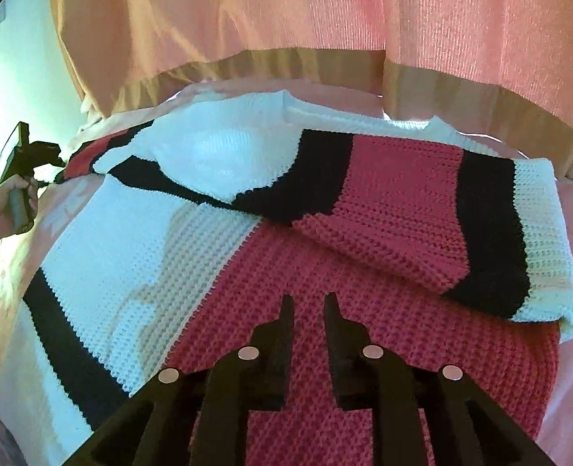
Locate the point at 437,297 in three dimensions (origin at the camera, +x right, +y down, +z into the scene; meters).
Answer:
(0.092, 0.040, 0.135)

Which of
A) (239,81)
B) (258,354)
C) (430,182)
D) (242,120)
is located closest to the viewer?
(258,354)

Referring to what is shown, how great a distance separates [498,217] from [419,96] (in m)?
0.16

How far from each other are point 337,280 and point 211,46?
15.96 inches

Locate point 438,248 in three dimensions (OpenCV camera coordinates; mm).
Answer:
(100, 10, 149)

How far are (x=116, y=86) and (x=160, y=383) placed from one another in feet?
2.00

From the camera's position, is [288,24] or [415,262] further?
[288,24]

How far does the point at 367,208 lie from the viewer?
177 millimetres

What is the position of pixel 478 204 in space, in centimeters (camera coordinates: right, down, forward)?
(14.8, -2.3, 15.9)

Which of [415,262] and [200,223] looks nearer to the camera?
[415,262]

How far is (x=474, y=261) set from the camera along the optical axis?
0.14 meters

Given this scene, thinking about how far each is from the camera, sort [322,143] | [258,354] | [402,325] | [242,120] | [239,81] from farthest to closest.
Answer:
[239,81] → [242,120] → [322,143] → [402,325] → [258,354]

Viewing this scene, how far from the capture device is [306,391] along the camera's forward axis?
0.391 ft

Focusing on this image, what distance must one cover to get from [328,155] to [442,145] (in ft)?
0.36

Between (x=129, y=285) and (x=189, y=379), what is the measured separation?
147mm

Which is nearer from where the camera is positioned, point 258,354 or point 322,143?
point 258,354

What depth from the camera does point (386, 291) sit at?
145mm

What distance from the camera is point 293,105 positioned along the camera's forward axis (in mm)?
302

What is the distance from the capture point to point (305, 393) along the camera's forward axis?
0.389 ft

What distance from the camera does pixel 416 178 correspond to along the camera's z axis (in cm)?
18.5

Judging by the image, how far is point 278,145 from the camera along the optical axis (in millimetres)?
244

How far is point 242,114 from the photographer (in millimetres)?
308

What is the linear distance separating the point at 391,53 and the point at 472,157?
0.449 feet
